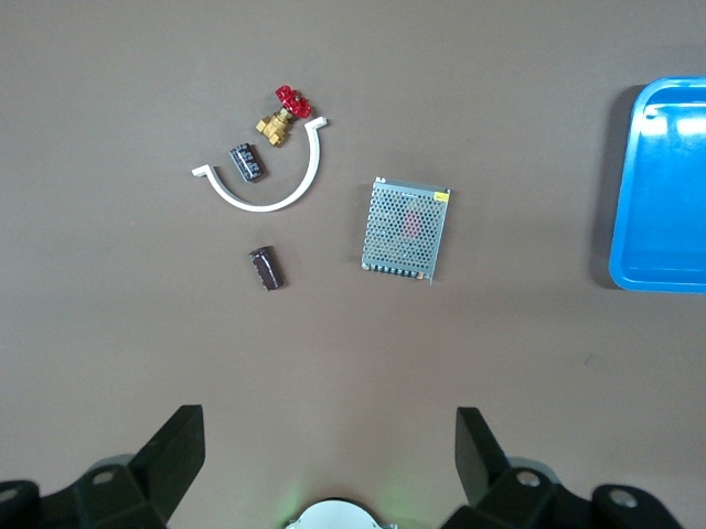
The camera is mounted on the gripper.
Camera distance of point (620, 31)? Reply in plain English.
Roughly 0.524 meters.
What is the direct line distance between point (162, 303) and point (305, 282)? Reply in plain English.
~0.231 meters
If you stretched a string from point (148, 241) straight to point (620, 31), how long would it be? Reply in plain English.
Just about 0.701 meters.
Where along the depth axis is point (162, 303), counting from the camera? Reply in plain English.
I'd estimate 0.666 meters.
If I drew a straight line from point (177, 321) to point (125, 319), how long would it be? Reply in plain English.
Close to 0.088 meters.
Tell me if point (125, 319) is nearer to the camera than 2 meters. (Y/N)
Y
